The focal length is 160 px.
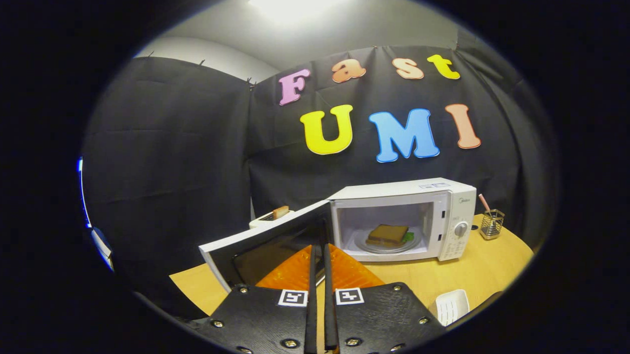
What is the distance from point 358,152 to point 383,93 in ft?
1.415

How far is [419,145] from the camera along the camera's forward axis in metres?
0.688

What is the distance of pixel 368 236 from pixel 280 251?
33.8 cm

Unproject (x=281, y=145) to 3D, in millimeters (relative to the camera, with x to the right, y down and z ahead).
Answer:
(-220, -237, 1038)

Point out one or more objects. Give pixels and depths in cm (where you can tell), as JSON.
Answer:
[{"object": "white microwave", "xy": [409, 216], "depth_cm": 55.2}, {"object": "brown sandwich", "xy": [388, 233], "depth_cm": 45.5}, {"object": "wooden table", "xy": [464, 276]}]

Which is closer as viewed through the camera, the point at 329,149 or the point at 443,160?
the point at 443,160

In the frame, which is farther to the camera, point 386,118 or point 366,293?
point 386,118

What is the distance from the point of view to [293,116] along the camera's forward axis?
3.279 ft

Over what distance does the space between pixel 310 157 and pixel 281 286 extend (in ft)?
2.961

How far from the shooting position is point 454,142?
596 mm

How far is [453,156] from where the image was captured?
604 millimetres

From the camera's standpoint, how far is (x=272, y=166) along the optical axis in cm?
107.0

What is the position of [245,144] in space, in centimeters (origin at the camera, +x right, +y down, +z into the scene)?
(-51.6, -28.3, 111.7)

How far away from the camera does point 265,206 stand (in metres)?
1.109

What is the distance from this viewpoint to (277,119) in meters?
1.053

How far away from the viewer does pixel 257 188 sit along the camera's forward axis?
1.122 m

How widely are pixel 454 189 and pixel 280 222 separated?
394 millimetres

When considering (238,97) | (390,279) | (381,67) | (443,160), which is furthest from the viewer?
(238,97)
